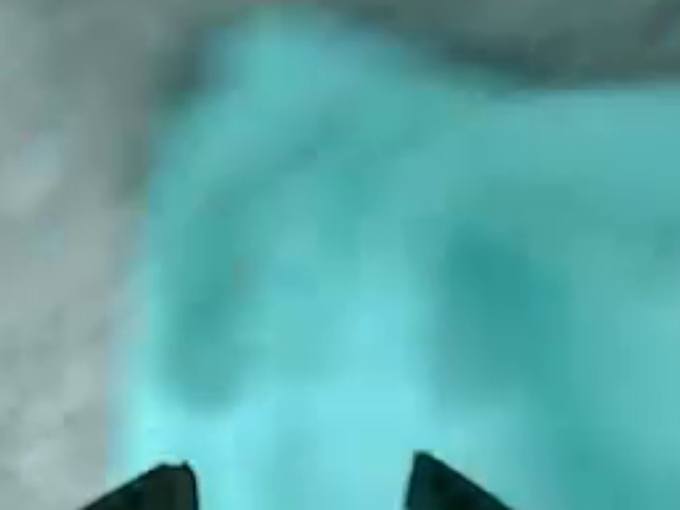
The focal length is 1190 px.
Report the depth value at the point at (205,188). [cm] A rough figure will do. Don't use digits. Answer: fourteen centimetres
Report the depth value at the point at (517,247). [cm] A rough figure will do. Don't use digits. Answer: fourteen centimetres
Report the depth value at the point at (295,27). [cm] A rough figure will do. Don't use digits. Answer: thirteen centimetres
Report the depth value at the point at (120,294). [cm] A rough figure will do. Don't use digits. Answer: fourteen centimetres
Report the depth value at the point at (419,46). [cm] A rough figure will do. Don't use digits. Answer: thirteen centimetres
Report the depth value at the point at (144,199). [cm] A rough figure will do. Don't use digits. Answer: fourteen centimetres
